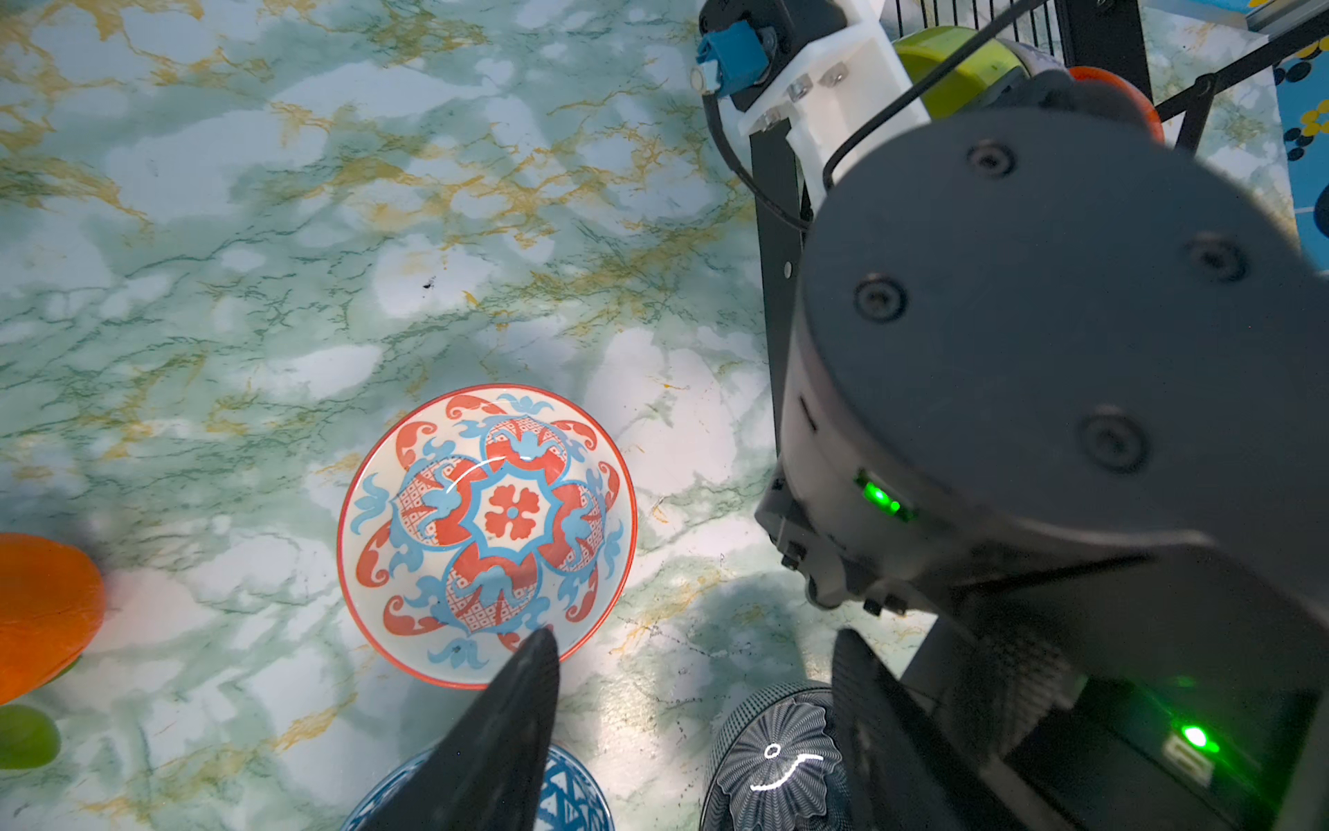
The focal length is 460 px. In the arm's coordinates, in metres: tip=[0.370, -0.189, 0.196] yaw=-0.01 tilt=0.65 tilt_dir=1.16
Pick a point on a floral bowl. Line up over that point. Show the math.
Floral bowl: at (489, 532)
Going straight down, the gripper lands at: (603, 536)
Offset right in the image ≈ -0.057 m
Offset up in the image ≈ 0.000 m
Image right, in the arm's axes = (cos(yaw), sin(yaw)) = (cos(-0.01), sin(-0.01)) = (1.000, -0.010)
Image up, in the arm's axes = (-sin(yaw), cos(yaw)) = (0.010, 1.000)
Move = offset right × image right + offset up × image up = -0.057 × (1.000, -0.010) + 0.000 × (0.010, 1.000) = (-0.057, 0.001) m
Goal = tip + move = (0.370, -0.189) + (-0.057, 0.001) = (0.313, -0.188) m
Distance to move = √((-0.057)² + 0.001²) = 0.057 m
Lined up already (within 0.02 m)? 0.057 ≥ 0.02, so no
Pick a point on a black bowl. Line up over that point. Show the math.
Black bowl: at (776, 763)
Going straight down, the gripper lands at: (603, 536)
Offset right in the image ≈ 0.104 m
Offset up in the image ≈ -0.129 m
Image right, in the arm's axes = (cos(yaw), sin(yaw)) = (cos(-0.01), sin(-0.01)) = (1.000, -0.010)
Image up, in the arm's axes = (-sin(yaw), cos(yaw)) = (0.010, 1.000)
Move = offset right × image right + offset up × image up = 0.104 × (1.000, -0.010) + (-0.129) × (0.010, 1.000) = (0.103, -0.130) m
Goal = tip + move = (0.370, -0.189) + (0.103, -0.130) = (0.473, -0.319) m
Distance to move = √(0.103² + (-0.130)²) = 0.166 m
Lined up already (within 0.02 m)? 0.166 ≥ 0.02, so no
